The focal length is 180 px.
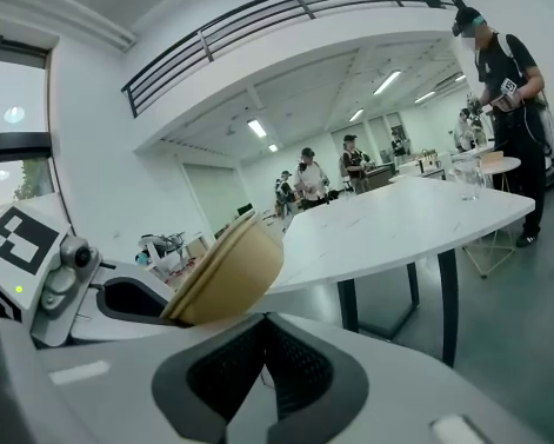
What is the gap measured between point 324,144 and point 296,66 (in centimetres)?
296.3

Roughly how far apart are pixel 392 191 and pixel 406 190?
0.07m

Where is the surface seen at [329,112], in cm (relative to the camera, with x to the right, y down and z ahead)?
(153.6, -314.3, 461.6)

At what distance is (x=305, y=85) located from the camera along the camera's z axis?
3.01 m

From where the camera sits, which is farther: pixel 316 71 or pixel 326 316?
pixel 316 71

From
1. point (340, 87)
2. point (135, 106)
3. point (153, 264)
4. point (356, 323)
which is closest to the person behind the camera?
point (356, 323)

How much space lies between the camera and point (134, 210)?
2.12 m

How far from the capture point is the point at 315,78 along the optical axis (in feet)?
9.33

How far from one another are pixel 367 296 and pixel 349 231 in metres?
0.91

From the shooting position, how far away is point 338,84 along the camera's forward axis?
324.8cm

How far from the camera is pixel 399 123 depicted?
4758mm

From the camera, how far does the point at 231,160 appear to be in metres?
5.54

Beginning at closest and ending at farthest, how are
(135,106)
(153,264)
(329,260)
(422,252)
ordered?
1. (422,252)
2. (329,260)
3. (153,264)
4. (135,106)

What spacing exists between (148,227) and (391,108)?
7040 millimetres

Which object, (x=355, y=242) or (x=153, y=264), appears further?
(x=153, y=264)

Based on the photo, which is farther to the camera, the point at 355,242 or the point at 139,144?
the point at 139,144

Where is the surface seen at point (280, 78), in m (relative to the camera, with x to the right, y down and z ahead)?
(0.083, -2.402, 2.542)

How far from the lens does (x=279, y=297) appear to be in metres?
1.64

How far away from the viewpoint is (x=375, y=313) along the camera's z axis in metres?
0.97

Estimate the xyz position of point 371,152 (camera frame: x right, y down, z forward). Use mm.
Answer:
(2974, -2201, 5130)

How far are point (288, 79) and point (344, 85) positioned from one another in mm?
1459

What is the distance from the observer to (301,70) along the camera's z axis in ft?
8.07

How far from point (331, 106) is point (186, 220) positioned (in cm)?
463.5
